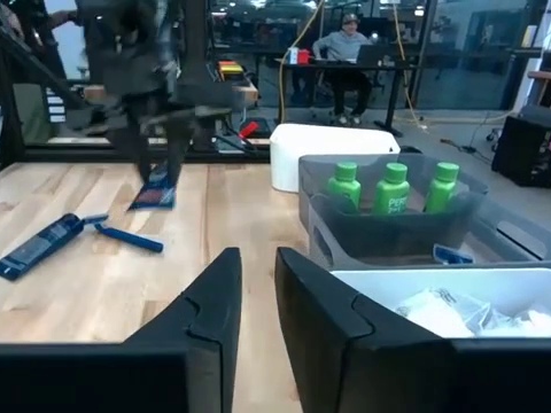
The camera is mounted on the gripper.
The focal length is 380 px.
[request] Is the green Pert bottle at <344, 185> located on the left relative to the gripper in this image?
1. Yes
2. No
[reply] 2. No
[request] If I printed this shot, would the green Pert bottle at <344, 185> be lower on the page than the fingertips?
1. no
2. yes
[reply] 1. no
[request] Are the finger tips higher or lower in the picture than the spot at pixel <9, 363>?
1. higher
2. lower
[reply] 1. higher
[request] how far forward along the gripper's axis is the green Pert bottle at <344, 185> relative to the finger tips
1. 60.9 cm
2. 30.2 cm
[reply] 2. 30.2 cm
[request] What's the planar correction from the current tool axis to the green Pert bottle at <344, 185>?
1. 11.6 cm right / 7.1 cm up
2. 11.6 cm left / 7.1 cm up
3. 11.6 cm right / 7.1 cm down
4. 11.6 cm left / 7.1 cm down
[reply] 3. 11.6 cm right / 7.1 cm down
